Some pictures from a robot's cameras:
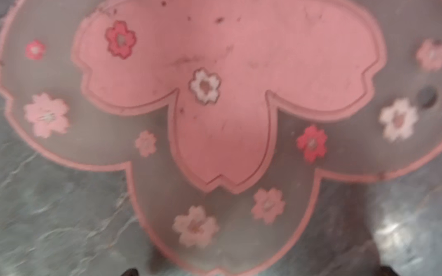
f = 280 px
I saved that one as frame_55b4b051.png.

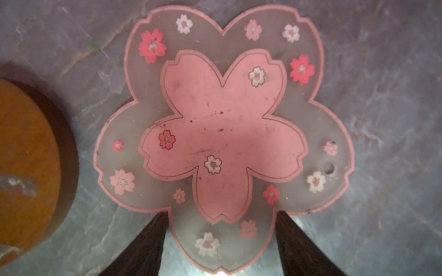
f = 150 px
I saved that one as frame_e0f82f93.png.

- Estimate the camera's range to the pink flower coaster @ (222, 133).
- The depth of the pink flower coaster @ (222, 133) is 9.5 cm.
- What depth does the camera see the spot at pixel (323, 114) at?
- The depth at the spot at pixel (323, 114) is 9.4 cm.
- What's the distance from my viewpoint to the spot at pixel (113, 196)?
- The photo places the spot at pixel (113, 196) at a depth of 10.0 cm.
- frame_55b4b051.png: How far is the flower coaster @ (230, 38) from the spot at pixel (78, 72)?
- As the crow flies, the flower coaster @ (230, 38) to the spot at pixel (78, 72) is 5.5 cm.
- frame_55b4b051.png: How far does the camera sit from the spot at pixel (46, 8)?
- The camera is separated from the spot at pixel (46, 8) by 10.3 cm.
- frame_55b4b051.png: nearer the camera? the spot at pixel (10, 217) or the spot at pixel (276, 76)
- Between the spot at pixel (10, 217) and the spot at pixel (276, 76), the one closer to the camera is the spot at pixel (276, 76).
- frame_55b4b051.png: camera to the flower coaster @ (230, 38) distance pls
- The distance from the camera to the flower coaster @ (230, 38) is 9.1 cm.
